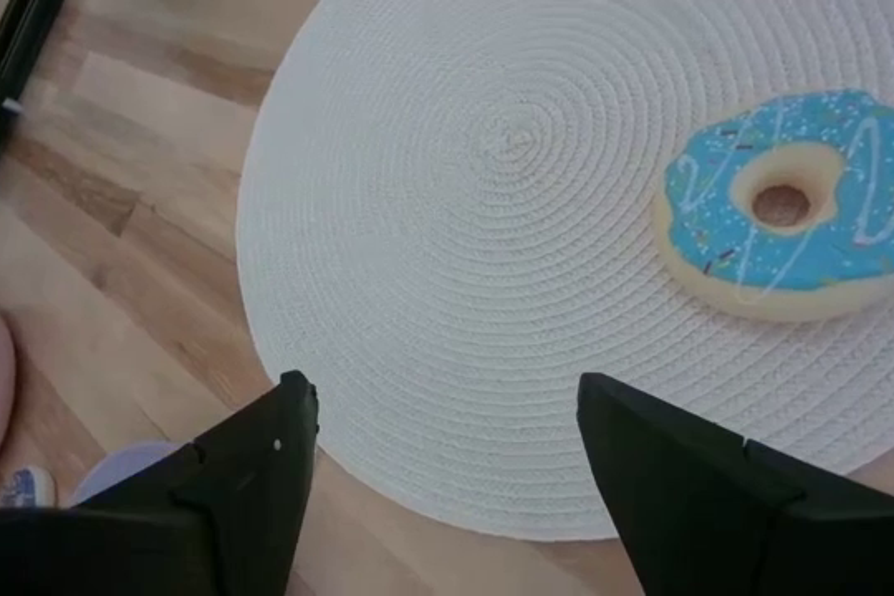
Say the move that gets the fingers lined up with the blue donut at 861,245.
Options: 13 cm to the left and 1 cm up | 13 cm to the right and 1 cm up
13 cm to the right and 1 cm up
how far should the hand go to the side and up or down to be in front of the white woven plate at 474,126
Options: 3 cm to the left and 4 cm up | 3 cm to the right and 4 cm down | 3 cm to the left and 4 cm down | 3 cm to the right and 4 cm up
3 cm to the right and 4 cm up
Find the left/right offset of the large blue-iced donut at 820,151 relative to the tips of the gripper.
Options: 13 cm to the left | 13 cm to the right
13 cm to the right
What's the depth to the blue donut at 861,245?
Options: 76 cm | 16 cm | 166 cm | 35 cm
16 cm
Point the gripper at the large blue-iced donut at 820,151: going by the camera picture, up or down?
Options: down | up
up
